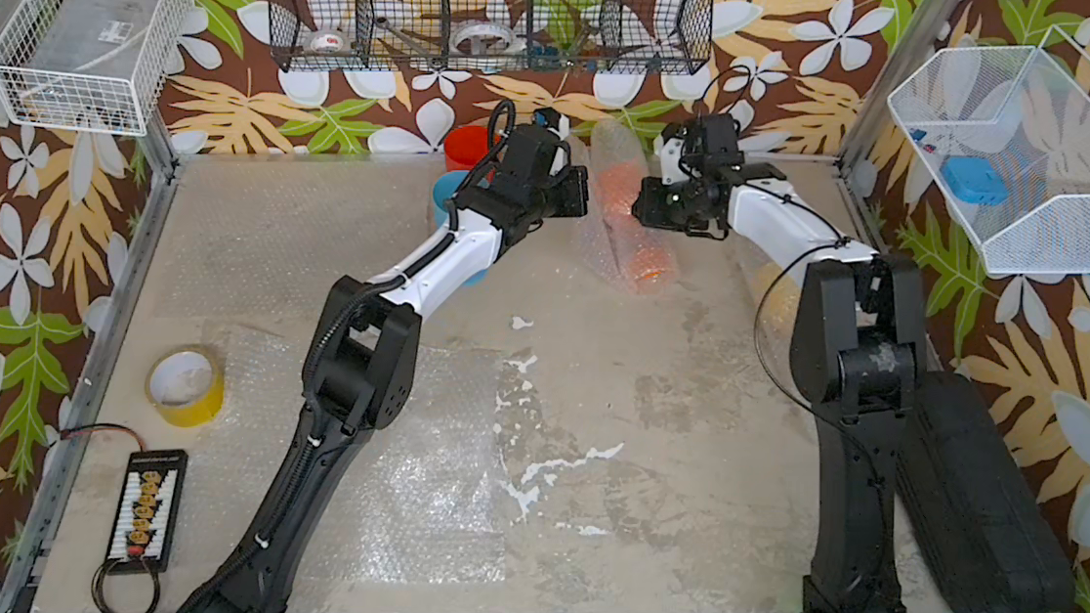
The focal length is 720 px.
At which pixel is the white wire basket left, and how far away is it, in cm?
(87, 34), 87.5 cm
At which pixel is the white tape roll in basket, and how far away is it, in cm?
(481, 28), 100.0 cm
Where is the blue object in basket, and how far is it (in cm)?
(976, 180), 83.4 cm
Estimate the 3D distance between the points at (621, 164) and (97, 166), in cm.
78.8
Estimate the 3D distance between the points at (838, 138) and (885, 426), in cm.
75.2
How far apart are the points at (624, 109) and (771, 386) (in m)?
0.493
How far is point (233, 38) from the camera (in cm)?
108.5
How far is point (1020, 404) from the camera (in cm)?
88.1
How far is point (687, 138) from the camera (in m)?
0.898
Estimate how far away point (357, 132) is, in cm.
124.3
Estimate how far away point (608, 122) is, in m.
1.182
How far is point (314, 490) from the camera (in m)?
0.666
